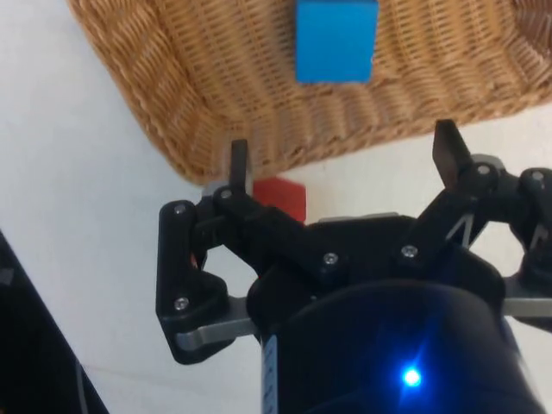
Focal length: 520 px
### Which of the spot at 337,78 and the spot at 52,254 is at the greater distance from the camera?
The spot at 52,254

### Find out if the spot at 281,150 is farther than 900 millimetres from the camera
Nope

### Distance from camera: which is greater, the spot at 367,89 or the spot at 66,153?
The spot at 66,153

### What's the z-distance of the spot at 291,129 from the camera, in millimeters?
About 399 millimetres

### How far are the spot at 52,254 and the spot at 281,150 from each other, in millimeters?
About 299 millimetres

### Is the spot at 65,92 out past 300 millimetres from the camera?
Yep

